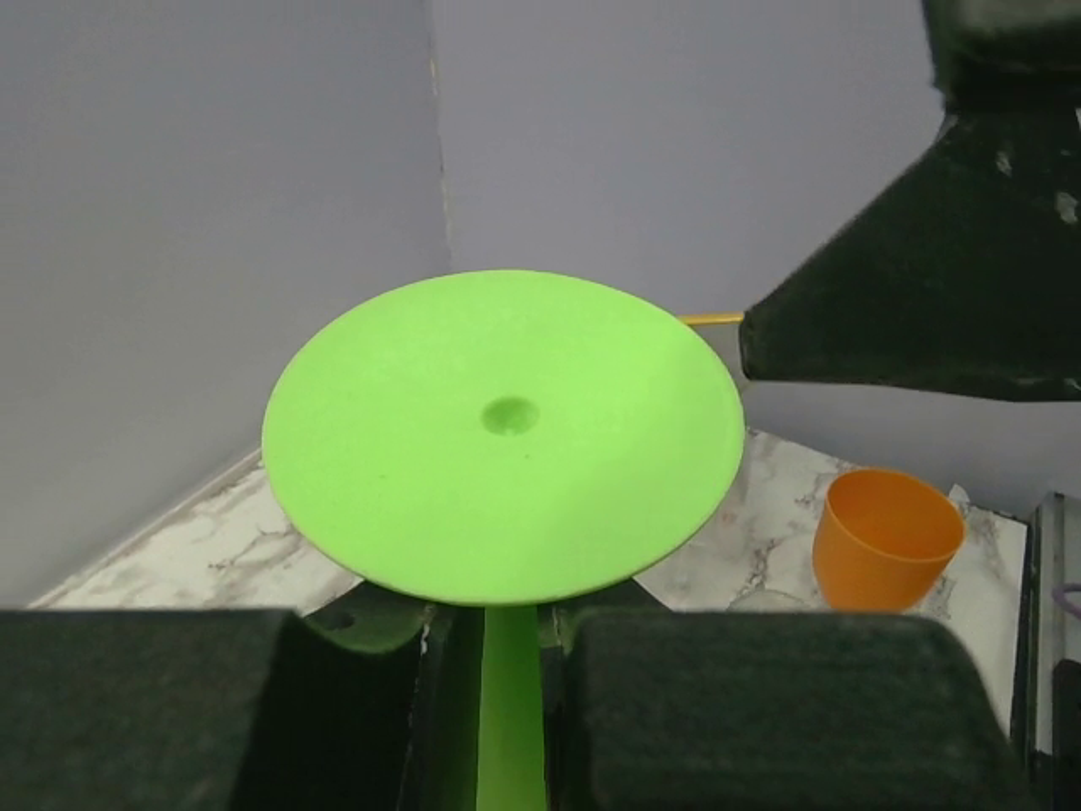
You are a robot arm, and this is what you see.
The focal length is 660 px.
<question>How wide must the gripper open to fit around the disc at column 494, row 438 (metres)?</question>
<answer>0.074 metres</answer>
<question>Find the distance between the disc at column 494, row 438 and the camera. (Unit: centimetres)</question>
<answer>10.3 centimetres</answer>
